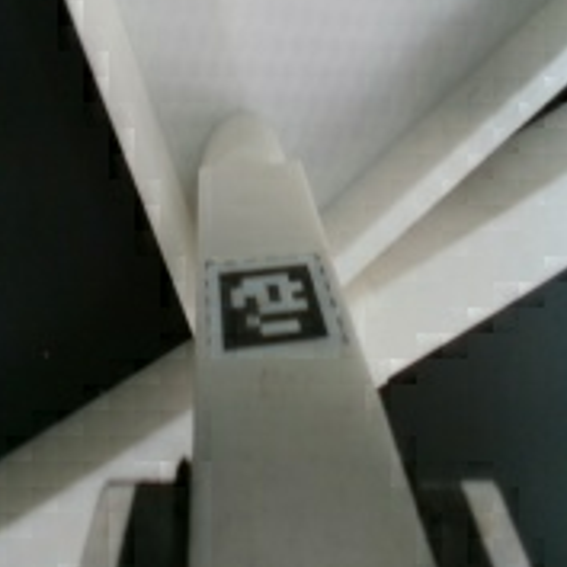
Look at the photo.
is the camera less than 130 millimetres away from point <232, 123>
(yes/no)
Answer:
no
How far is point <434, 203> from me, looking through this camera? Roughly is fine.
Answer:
170 millimetres
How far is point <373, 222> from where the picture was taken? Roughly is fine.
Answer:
172 millimetres
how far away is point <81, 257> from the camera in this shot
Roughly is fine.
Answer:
187 millimetres
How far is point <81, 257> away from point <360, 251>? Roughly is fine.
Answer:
102 millimetres
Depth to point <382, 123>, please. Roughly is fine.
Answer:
189 millimetres
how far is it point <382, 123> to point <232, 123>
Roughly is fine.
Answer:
57 millimetres
